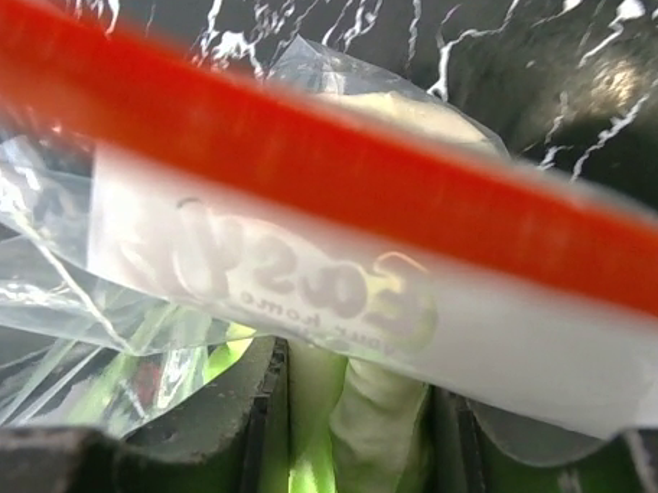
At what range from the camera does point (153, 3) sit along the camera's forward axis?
38.1cm

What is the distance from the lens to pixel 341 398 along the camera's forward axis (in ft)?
0.361

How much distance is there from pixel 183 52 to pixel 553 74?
0.244 m

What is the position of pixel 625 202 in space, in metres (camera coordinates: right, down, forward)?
(0.109, -0.016, 0.199)

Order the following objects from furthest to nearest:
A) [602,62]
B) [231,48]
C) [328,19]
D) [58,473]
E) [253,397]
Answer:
1. [231,48]
2. [328,19]
3. [602,62]
4. [253,397]
5. [58,473]

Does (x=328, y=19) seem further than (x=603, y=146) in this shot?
Yes

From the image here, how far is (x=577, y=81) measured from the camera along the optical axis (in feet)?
0.669

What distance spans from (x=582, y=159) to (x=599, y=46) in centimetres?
4.1

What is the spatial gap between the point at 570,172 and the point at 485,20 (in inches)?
2.79

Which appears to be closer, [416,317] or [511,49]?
[416,317]

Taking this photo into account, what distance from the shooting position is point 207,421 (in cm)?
8.1

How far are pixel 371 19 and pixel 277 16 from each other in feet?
0.213

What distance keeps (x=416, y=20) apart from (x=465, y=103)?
4.4cm

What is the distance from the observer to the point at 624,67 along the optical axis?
192 mm

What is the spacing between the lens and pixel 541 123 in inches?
8.51

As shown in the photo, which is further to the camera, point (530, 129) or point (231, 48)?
point (231, 48)

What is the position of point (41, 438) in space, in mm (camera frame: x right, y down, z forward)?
(-18, 12, 36)

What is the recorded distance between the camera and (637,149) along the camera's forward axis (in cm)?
19.4

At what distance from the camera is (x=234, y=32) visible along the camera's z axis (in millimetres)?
331

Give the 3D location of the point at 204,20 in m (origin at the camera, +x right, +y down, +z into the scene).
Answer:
(-0.075, -0.137, 0.348)

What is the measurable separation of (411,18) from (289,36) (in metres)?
0.079

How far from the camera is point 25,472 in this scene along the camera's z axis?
3.4 centimetres

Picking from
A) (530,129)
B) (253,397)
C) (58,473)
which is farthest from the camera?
(530,129)
